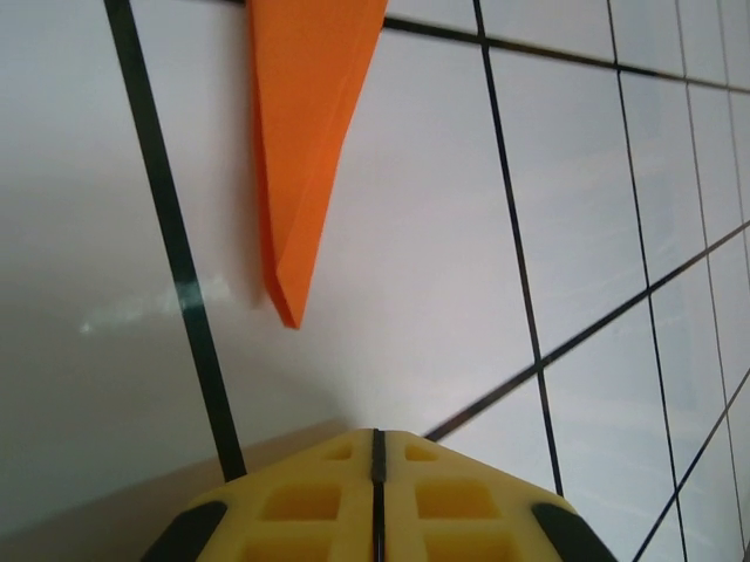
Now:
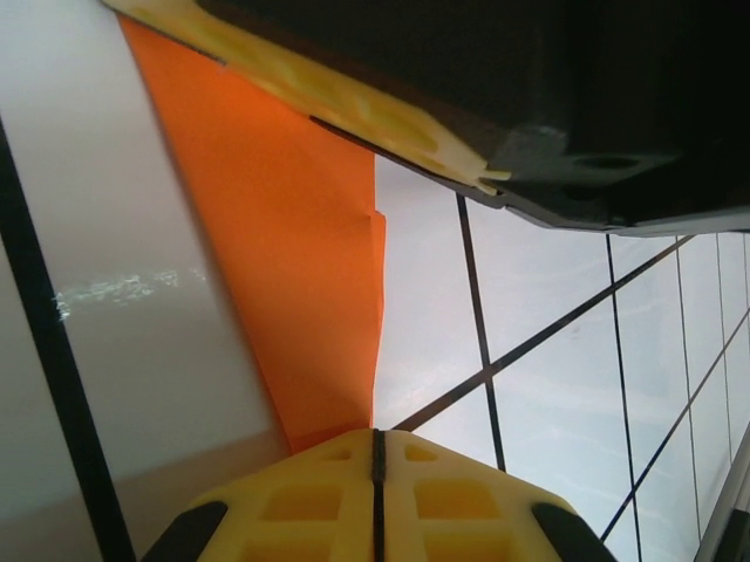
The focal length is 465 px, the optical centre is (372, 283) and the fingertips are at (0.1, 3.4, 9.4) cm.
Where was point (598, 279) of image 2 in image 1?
[635, 282]
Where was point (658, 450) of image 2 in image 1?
[690, 466]
